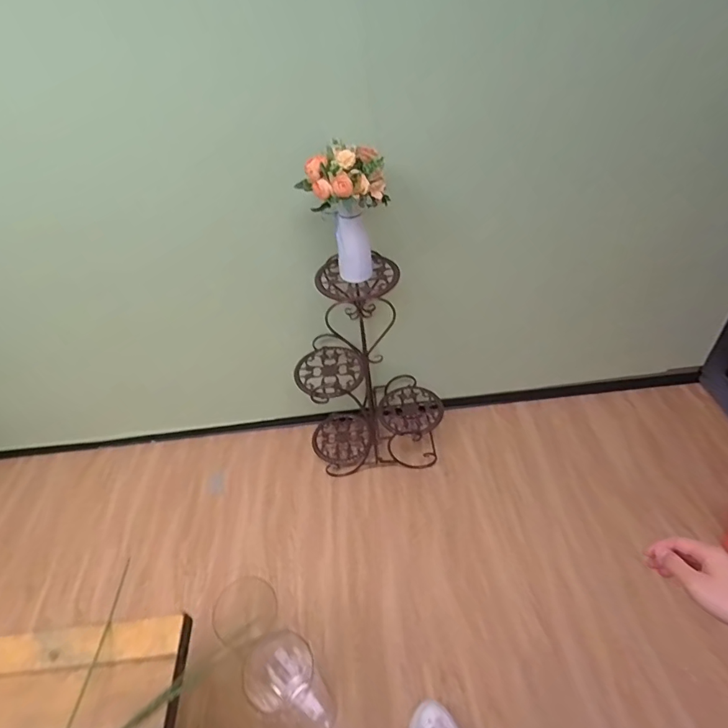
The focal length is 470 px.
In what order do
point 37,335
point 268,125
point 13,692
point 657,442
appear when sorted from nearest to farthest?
point 13,692 < point 268,125 < point 657,442 < point 37,335

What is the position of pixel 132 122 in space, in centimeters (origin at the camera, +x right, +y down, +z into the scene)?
(-67.1, -70.1, 135.4)

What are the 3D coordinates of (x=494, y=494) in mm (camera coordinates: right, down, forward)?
(424, 426, 1521)

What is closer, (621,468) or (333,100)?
(333,100)

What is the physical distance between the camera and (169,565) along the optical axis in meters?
1.474

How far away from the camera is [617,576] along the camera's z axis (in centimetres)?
129.9

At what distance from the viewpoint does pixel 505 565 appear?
54.12 inches

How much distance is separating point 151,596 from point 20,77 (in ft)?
4.899

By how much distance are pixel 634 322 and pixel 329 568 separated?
129.9cm

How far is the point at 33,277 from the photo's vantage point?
1.589m

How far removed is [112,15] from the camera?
1.217m

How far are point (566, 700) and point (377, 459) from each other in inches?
32.20

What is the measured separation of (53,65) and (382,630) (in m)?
1.782

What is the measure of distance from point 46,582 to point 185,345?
2.897ft

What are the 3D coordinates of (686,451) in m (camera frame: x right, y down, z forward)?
(1.024, 0.278, 1.486)

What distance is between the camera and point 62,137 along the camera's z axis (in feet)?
4.480

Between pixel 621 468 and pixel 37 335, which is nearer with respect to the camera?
pixel 621 468

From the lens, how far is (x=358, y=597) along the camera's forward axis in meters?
1.384

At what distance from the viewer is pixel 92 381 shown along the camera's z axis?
1.822m

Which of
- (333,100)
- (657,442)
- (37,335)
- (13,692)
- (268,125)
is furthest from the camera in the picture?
(37,335)

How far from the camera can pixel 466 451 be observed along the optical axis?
1.643 metres

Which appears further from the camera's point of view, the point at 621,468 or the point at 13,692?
the point at 621,468

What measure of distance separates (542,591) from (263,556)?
841mm
